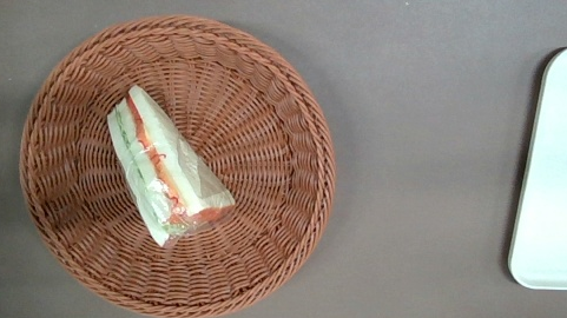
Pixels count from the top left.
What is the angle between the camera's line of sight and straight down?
approximately 14 degrees
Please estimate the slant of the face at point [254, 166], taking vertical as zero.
approximately 87 degrees
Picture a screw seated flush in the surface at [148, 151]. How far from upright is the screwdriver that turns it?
approximately 40 degrees
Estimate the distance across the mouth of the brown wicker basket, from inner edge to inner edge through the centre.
approximately 27 cm
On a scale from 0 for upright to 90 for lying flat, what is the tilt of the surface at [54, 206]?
approximately 28 degrees
